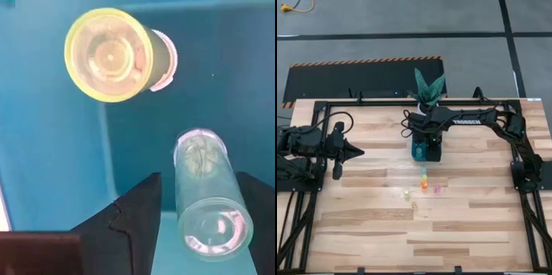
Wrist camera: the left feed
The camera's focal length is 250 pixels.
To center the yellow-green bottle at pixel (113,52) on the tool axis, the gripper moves 2.5 cm left and 5.4 cm up.
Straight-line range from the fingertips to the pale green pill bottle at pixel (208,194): 3.2 cm.
